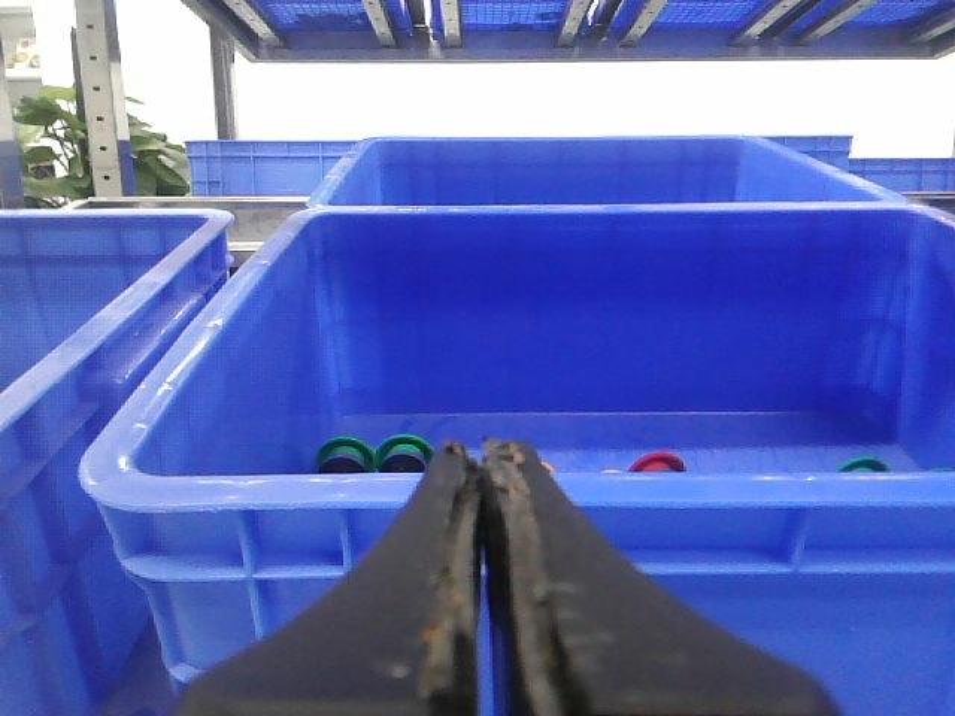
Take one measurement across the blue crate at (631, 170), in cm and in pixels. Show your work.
Physical size ≈ 43.0 cm
Edges: (330, 172), (834, 169)
Size in pixels = √((834 - 330)² + (172 - 169)²) = 504 px
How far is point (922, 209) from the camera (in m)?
0.487
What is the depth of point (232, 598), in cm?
22.4
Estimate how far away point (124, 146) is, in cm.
133.7
